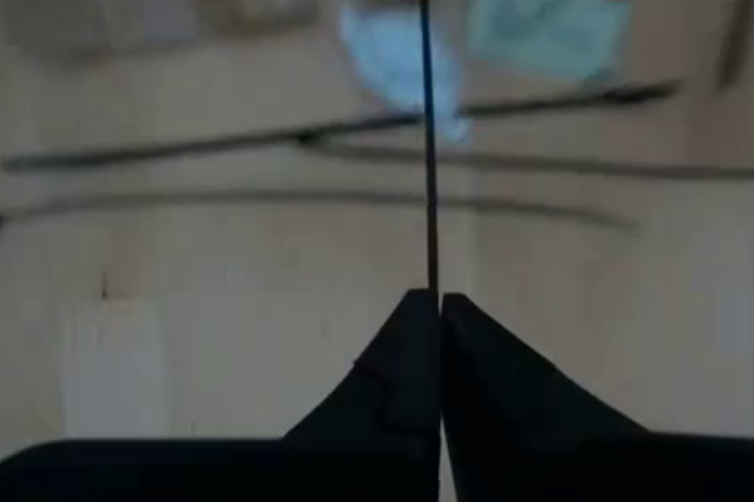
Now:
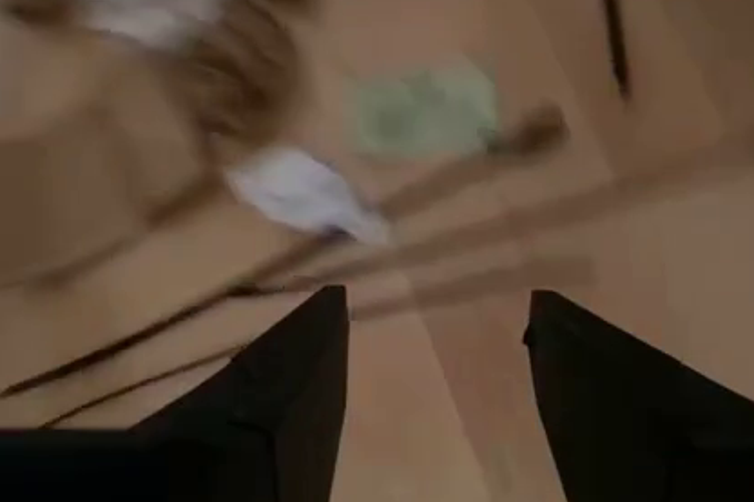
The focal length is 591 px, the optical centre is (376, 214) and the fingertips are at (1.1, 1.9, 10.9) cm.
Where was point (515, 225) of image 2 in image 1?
[584, 165]
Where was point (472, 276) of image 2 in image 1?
[529, 196]
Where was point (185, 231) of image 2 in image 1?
[253, 53]
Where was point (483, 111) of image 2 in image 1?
[601, 51]
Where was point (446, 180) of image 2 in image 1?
[541, 104]
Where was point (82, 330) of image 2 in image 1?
[114, 124]
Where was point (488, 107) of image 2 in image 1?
[607, 49]
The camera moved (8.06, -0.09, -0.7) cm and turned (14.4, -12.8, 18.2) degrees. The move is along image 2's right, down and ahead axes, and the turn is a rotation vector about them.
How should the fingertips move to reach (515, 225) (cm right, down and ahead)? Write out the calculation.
Match in image 1: (584, 165)
Lens distortion: small
With the camera's turn undone = (584, 165) rotated by (-14.4, 12.8, -18.2) degrees = (740, 223)
Parallax in x = 740 - 515 = 225 px
Pixels from centre = 740 - 376 = 364 px
Depth = (focal length · move right - pixels from centre · move ahead) / parallax = (591 · 8.06 - 364 · (-0.7)) / 225 = (4763.46 - (-254.8)) / 225 = 5018.26 / 225 = 22.3 cm
Right of the camera = (x - centre x) · depth / focal length = (515 - 376) · 22.3 / 591 = 5.2 cm
Down from the camera = (y - centre y) · depth / focal length = (225 - 214) · 22.3 / 591 = 0.4 cm
From the fingertips = (right, down, depth) - fingertips = (5.2, 0.4, 22.3) - (1.1, 1.9, 10.9) = (4.1, -1.5, 11.4) cm
Between the fingers? no
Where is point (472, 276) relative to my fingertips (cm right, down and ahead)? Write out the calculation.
Match in image 1: (529, 196)
Lens distortion: small
With the camera's turn undone = (529, 196) rotated by (-14.4, 12.8, -18.2) degrees = (693, 275)
Parallax in x = 693 - 472 = 221 px
Pixels from centre = 693 - 376 = 317 px
Depth = (focal length · move right - pixels from centre · move ahead) / parallax = (591 · 8.06 - 317 · (-0.7)) / 221 = (4763.46 - (-221.9)) / 221 = 4985.36 / 221 = 22.6 cm
Right of the camera = (x - centre x) · depth / focal length = (472 - 376) · 22.6 / 591 = 3.7 cm
Down from the camera = (y - centre y) · depth / focal length = (276 - 214) · 22.6 / 591 = 2.4 cm
From the fingertips = (right, down, depth) - fingertips = (3.7, 2.4, 22.6) - (1.1, 1.9, 10.9) = (2.6, 0.5, 11.7) cm
Between the fingers? no
